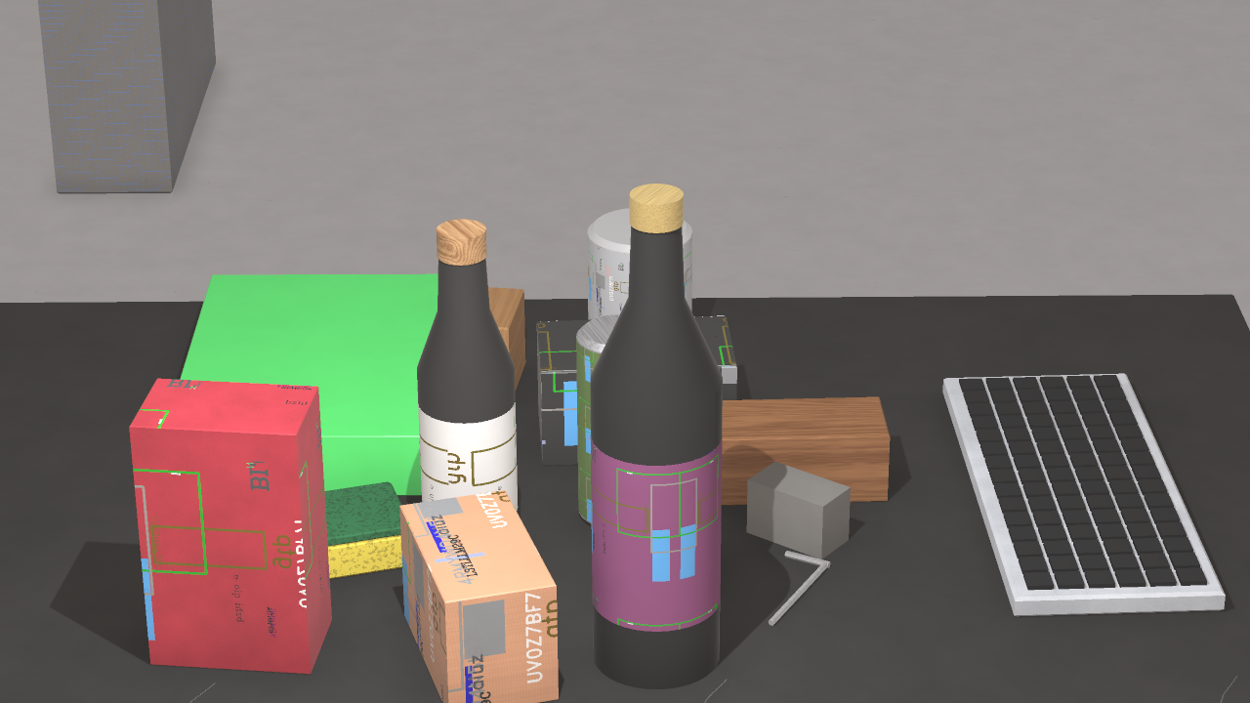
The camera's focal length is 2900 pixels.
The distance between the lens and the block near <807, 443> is 1.89 metres.
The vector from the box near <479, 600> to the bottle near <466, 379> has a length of 0.16 metres.
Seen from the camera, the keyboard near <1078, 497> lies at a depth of 1.88 metres.
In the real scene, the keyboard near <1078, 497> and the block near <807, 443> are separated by 0.18 metres, point to point.
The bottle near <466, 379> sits 1.76 metres from the camera.
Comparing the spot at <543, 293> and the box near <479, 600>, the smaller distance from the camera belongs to the box near <479, 600>.
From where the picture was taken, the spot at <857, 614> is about 1.79 metres away.
